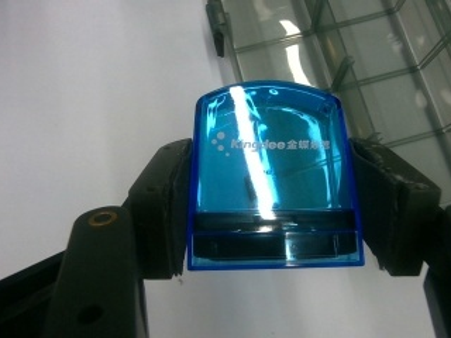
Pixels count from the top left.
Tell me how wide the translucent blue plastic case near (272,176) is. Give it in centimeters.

5 cm

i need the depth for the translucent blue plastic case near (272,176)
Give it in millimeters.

86 mm

